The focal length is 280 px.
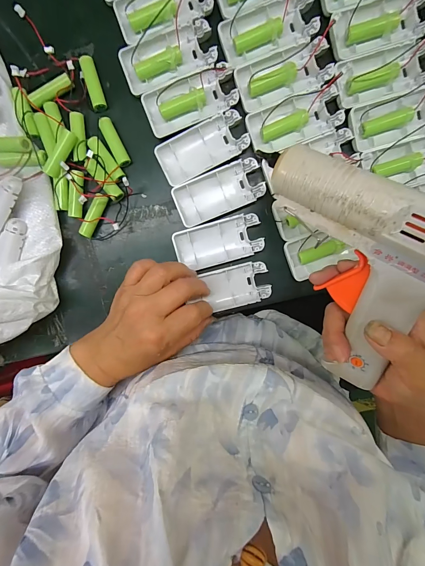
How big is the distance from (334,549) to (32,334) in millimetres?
354

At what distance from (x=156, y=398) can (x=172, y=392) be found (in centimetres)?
1.5

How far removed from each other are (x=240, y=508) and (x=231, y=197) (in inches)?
10.61

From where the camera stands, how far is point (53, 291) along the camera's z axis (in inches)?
12.77

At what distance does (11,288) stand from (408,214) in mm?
353

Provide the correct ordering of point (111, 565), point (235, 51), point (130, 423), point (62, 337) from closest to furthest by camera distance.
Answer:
point (111, 565) → point (130, 423) → point (235, 51) → point (62, 337)

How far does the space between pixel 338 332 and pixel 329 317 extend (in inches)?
0.66

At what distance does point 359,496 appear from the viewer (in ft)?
0.600

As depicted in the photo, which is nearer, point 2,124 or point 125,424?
point 125,424

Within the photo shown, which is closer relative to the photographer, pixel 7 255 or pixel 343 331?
pixel 343 331

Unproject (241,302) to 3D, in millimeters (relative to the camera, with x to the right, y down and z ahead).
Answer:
(33, 22, 318)

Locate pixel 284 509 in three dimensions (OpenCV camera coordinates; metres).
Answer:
(0.044, 0.140, 0.176)

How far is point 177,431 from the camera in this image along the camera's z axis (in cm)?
20.1

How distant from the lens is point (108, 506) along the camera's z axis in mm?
171

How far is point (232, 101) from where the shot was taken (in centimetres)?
29.0

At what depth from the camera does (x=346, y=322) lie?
24.9 cm

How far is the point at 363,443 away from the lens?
0.233m

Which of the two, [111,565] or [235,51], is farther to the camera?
[235,51]

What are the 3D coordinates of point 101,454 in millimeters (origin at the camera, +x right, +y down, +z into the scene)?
(-80, 124, 204)

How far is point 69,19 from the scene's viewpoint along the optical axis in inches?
11.69

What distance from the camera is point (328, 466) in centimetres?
21.3

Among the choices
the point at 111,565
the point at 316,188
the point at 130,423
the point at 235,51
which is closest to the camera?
the point at 111,565

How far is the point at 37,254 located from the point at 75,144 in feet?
0.403
